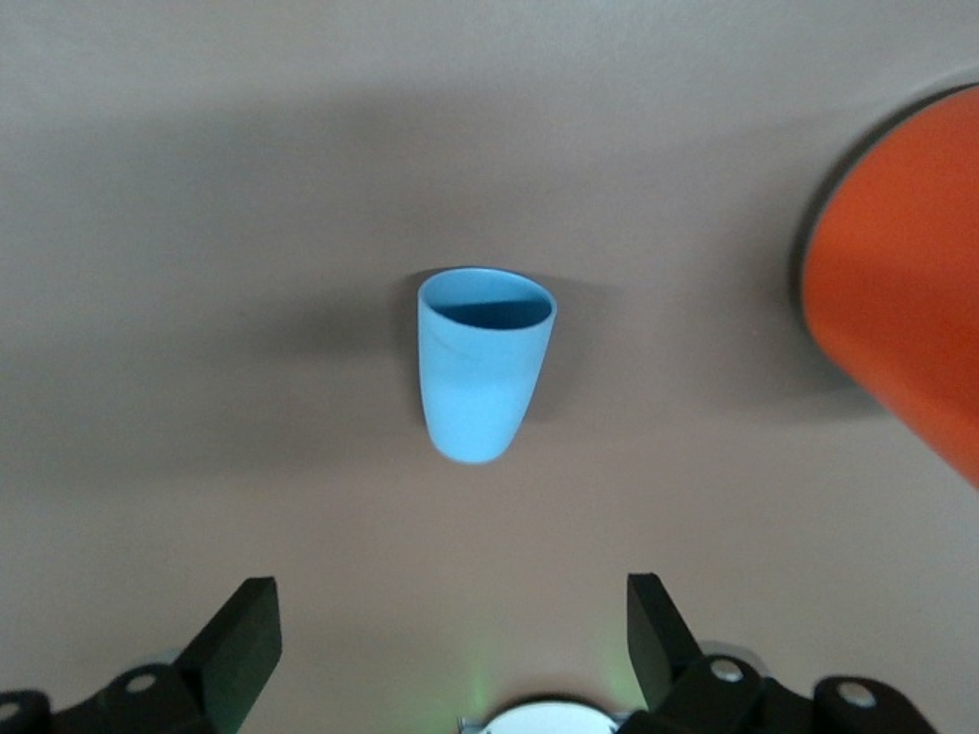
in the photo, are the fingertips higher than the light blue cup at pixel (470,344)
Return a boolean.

False

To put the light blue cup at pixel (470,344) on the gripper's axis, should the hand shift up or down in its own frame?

Up

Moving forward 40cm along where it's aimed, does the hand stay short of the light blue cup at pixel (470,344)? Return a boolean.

False

